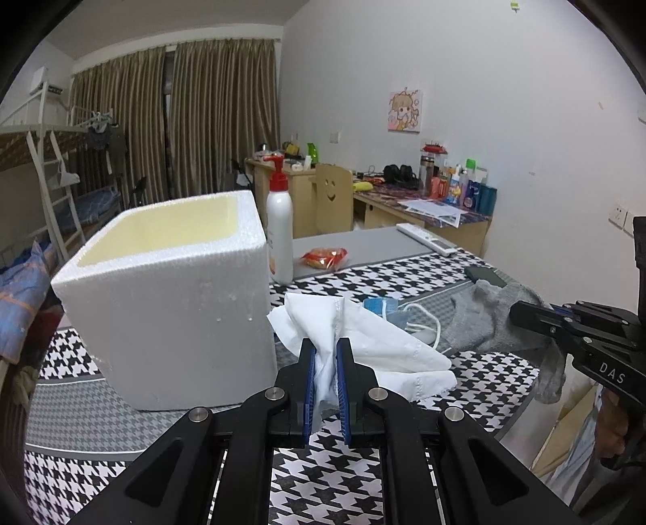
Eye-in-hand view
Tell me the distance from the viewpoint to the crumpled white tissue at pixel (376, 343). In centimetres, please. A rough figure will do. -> 13 cm
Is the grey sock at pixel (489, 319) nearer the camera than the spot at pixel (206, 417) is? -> no
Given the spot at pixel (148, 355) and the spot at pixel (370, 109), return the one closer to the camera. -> the spot at pixel (148, 355)
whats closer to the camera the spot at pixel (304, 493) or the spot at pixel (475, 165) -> the spot at pixel (304, 493)
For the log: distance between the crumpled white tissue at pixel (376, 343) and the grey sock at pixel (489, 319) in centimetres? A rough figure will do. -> 11 cm
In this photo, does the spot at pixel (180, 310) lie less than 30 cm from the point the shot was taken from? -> yes
